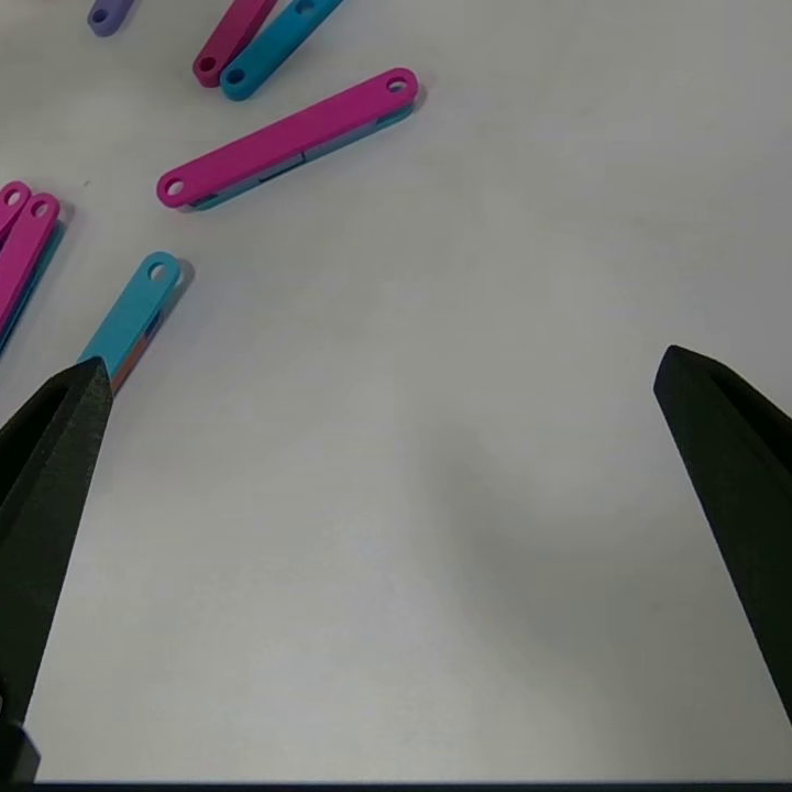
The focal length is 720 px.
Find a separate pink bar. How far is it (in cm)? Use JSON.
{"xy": [384, 95], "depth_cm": 32.0}
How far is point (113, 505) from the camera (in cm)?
30.4
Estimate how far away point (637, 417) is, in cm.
26.1
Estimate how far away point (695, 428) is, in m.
0.109
